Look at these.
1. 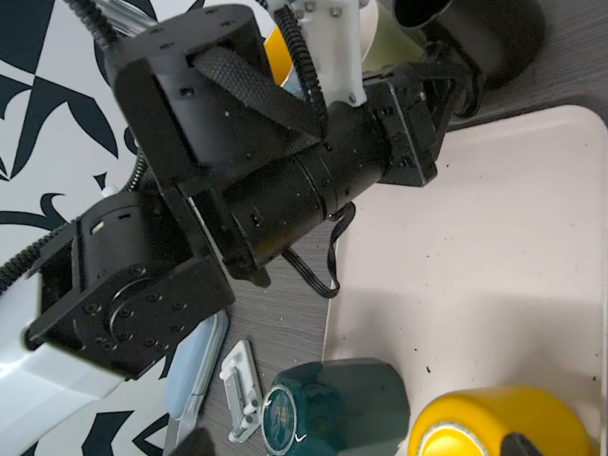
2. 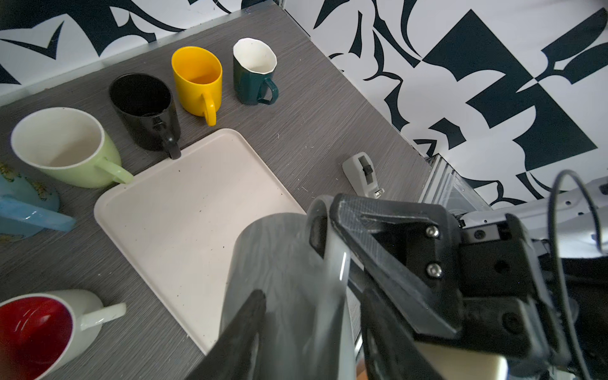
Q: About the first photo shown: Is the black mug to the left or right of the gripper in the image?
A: Right.
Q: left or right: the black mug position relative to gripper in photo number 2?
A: Left.
